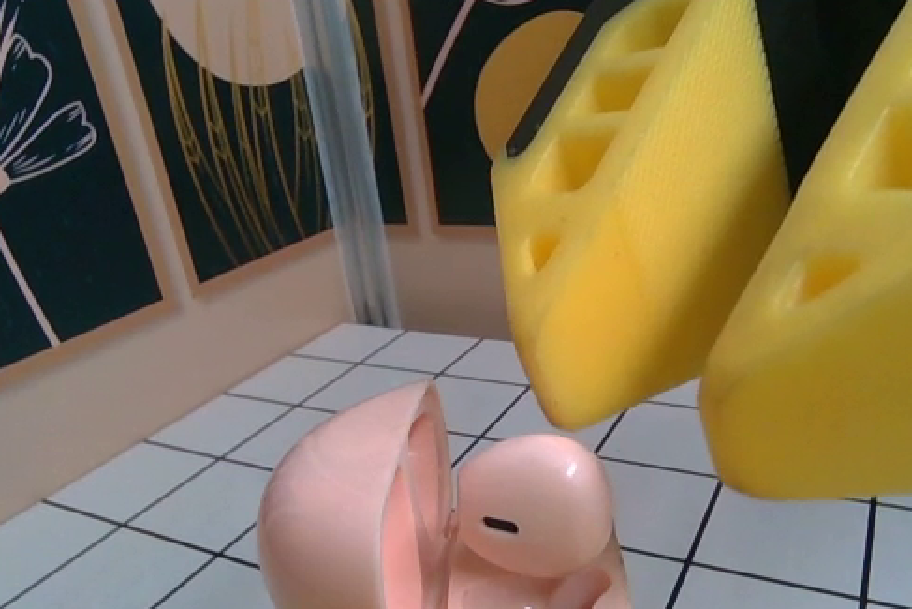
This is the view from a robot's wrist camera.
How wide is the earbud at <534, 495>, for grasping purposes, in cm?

1.6 cm.

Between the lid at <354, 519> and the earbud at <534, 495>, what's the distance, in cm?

1.8 cm.

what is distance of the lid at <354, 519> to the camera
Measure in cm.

6.9 cm.

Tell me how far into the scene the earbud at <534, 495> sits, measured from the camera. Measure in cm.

7.5 cm.

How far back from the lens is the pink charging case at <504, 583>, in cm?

7.7 cm.

